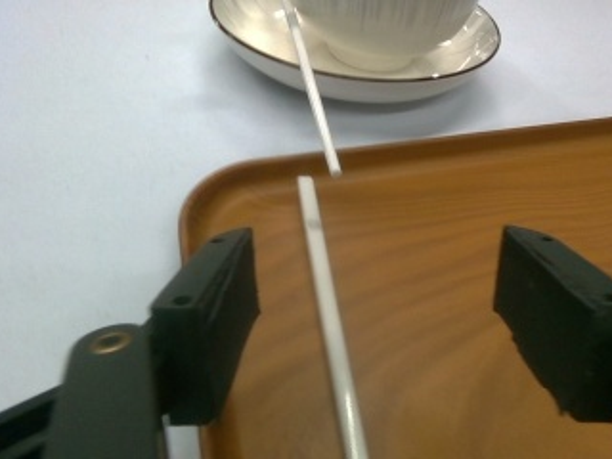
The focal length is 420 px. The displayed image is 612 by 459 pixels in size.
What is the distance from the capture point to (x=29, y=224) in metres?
0.170

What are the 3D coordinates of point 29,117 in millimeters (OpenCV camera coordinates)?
(-136, -56, 215)

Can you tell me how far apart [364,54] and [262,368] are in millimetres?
181

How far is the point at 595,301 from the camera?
0.213 ft

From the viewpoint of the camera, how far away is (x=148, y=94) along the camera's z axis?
0.236m

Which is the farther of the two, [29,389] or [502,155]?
[502,155]

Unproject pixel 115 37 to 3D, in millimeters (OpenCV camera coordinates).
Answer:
(-123, -125, 278)

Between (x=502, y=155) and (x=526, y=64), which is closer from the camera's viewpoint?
(x=502, y=155)

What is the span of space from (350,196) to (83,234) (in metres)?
0.110

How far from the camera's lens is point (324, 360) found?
0.135 metres

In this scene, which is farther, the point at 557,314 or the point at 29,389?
the point at 29,389

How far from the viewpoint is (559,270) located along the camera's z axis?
75 mm

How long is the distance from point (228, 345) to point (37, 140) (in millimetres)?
179

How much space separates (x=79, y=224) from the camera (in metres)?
0.172

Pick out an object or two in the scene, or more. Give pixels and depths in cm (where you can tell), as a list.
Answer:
- saucer [257, 43]
- thin white chopstick [324, 287]: 15.0 cm
- wooden tray [524, 182]: 20.0 cm

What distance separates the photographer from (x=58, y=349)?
5.42 inches

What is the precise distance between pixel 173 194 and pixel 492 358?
144 millimetres

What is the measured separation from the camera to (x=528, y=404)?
0.128 m
